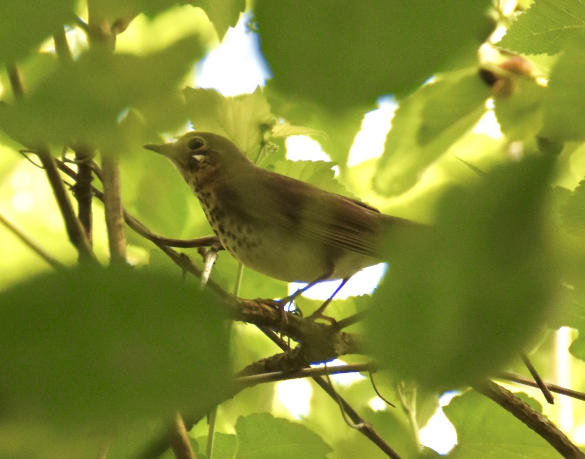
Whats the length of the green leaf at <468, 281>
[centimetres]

8.1 centimetres.

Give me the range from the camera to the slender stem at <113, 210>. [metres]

0.481 metres.

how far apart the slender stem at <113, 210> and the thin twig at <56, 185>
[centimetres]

3.8 centimetres.

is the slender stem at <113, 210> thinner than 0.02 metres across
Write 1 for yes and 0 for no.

1

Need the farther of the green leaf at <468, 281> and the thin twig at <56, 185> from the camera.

The thin twig.

